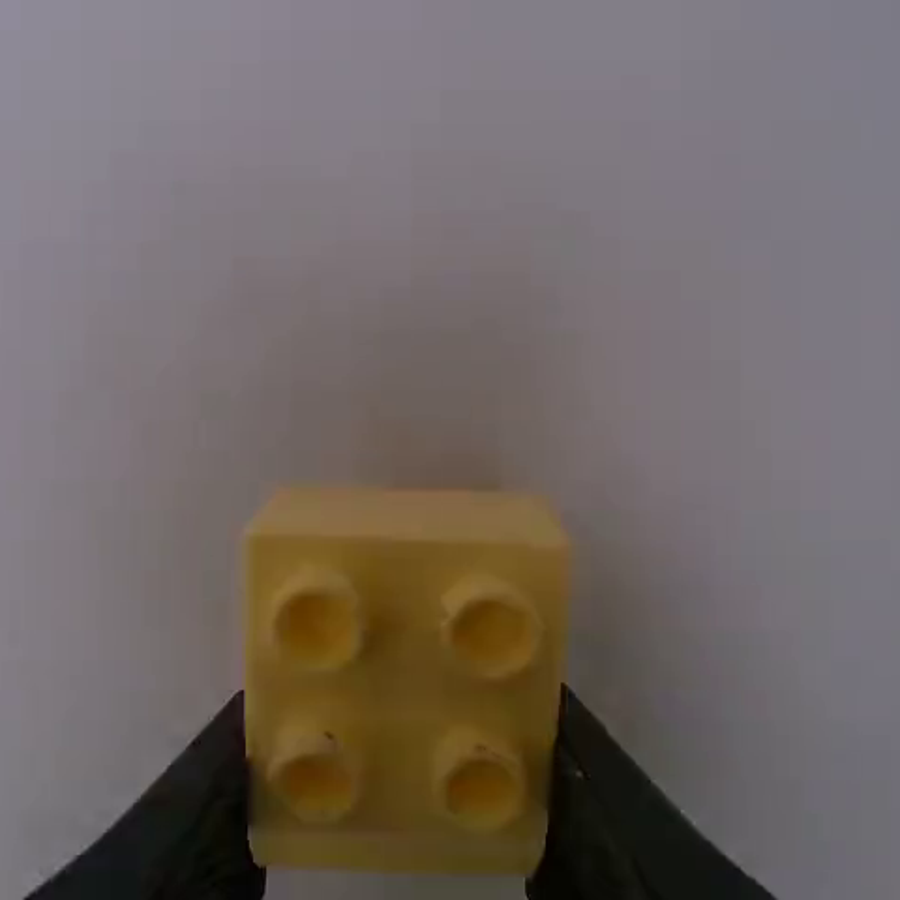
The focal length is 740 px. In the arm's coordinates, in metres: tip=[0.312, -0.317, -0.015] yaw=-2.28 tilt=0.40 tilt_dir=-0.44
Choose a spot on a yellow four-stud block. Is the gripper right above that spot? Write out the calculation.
Yellow four-stud block: at (404, 696)
Spot straight below the gripper: (400, 722)
Gap right in the image ~ 0.002 m
Gap up in the image ~ 0.013 m
Image right, in the arm's axes = (cos(yaw), sin(yaw)) = (cos(-2.28), sin(-2.28)) = (-0.651, -0.759)
Image up, in the arm's axes = (-sin(yaw), cos(yaw)) = (0.759, -0.651)
Move = gap right * image right + gap up * image up = 0.002 * (-0.651, -0.759) + 0.013 * (0.759, -0.651) = (0.009, -0.010) m
Target = tip + move = (0.312, -0.317) + (0.009, -0.010) = (0.321, -0.327) m
Distance to move = sqrt(0.009**2 + (-0.010)**2) = 0.013 m
Lined up (within 0.02 m)? 0.013 < 0.02, so yes
